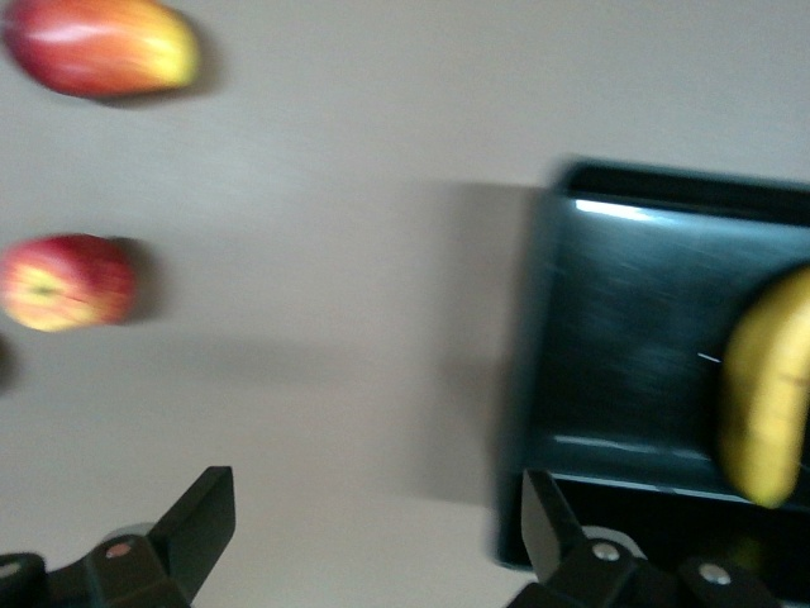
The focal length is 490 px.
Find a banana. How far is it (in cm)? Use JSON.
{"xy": [766, 360], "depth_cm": 32.6}
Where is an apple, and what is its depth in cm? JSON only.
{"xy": [63, 281], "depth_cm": 31.6}
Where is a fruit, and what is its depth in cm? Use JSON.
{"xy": [85, 47], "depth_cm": 29.6}
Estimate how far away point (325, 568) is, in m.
0.42
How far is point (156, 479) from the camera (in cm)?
41.4
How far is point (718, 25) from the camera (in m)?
0.32
